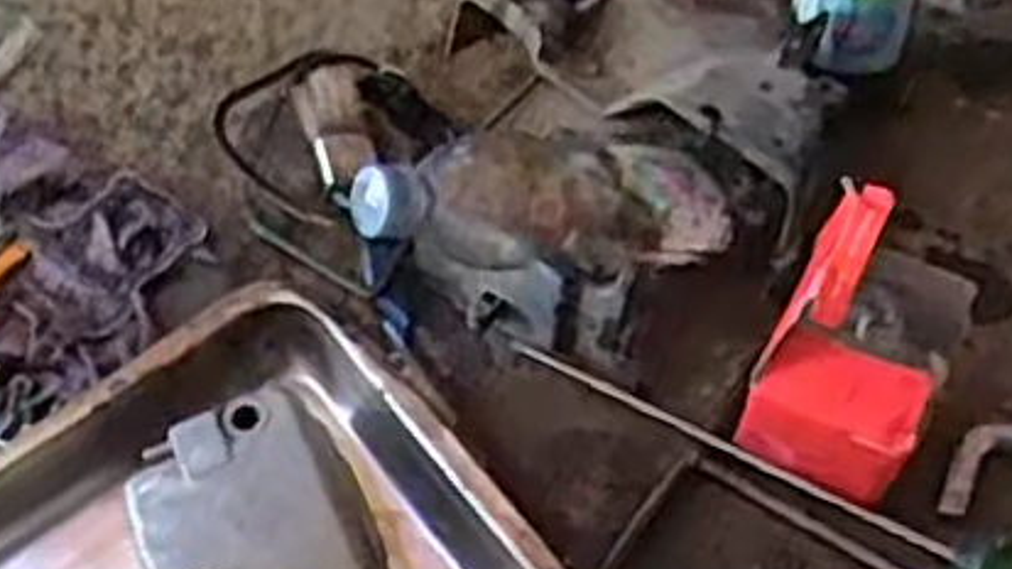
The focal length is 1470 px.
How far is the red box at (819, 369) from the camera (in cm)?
67.5
